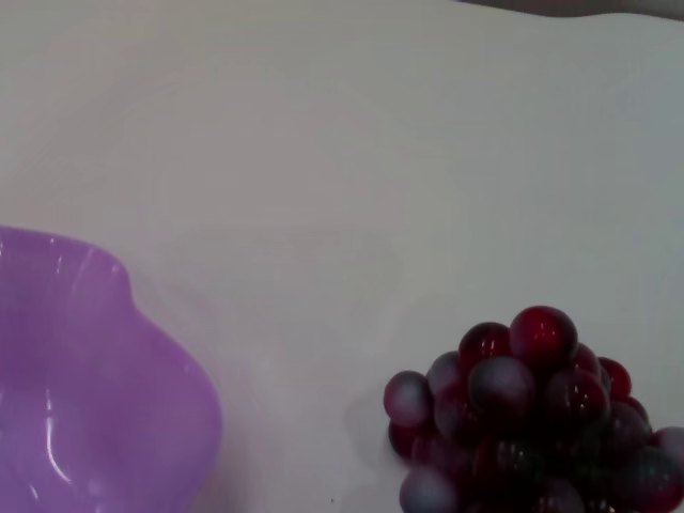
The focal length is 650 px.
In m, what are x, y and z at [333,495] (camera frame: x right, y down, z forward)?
(-0.005, 0.081, 0.222)

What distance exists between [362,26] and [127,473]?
1.086ft

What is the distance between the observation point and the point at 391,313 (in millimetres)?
275

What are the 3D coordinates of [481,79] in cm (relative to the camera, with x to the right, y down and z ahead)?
(8.0, -10.8, 39.5)

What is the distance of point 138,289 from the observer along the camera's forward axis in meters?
0.286

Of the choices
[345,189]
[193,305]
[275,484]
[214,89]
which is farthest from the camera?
[214,89]

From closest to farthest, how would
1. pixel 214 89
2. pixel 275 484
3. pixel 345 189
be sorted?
1. pixel 275 484
2. pixel 345 189
3. pixel 214 89

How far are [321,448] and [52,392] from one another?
0.099 meters

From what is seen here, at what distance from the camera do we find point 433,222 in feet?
1.026

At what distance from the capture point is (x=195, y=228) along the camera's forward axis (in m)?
0.312

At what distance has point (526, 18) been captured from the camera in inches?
17.39

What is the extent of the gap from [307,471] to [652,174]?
233 mm

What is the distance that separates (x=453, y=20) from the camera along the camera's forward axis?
44.2cm

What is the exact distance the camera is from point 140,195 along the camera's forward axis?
32.8 cm

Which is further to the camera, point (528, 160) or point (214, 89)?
point (214, 89)

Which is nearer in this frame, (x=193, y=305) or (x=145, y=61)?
(x=193, y=305)

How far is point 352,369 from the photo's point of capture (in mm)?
256

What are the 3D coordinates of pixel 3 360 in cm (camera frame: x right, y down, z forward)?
(-12.6, 3.8, 23.9)

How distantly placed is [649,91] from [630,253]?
137mm

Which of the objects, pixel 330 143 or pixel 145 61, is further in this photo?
pixel 145 61

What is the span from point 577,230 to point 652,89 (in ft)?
0.443

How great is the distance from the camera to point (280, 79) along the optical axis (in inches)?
15.64

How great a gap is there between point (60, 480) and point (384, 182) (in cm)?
19.7
